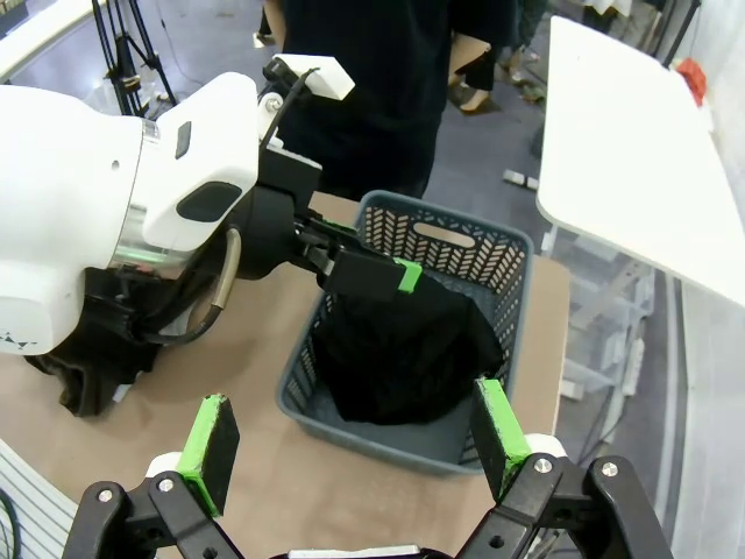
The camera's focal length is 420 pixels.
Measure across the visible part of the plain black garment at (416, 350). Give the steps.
True size ≈ 21.2 cm
Opposite edges: (318, 375), (492, 332)
Apparent size = sqrt((492 - 318)^2 + (375 - 332)^2) = 179 px
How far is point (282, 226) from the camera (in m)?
0.250
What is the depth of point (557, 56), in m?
1.071
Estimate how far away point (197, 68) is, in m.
2.435
